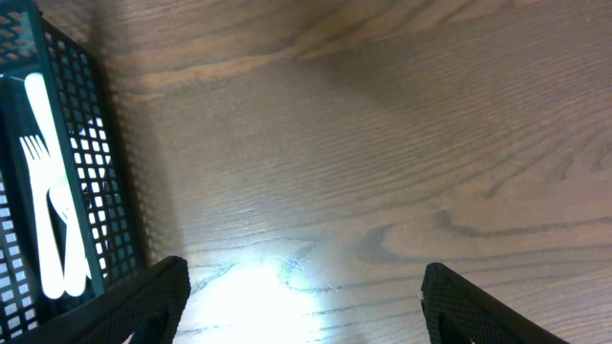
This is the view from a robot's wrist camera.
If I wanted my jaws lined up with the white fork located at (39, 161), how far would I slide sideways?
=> 25.6 cm to the left.
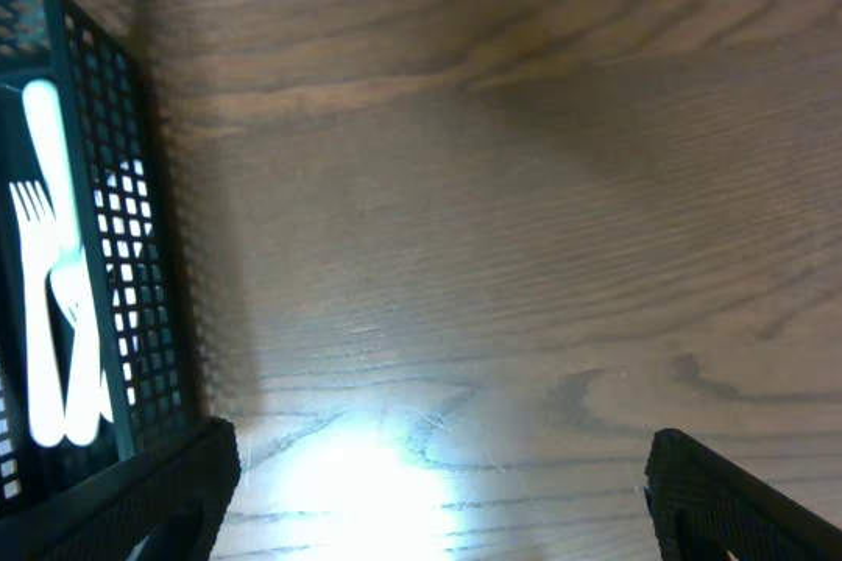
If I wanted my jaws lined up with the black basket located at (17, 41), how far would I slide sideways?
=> 24.2 cm to the left.
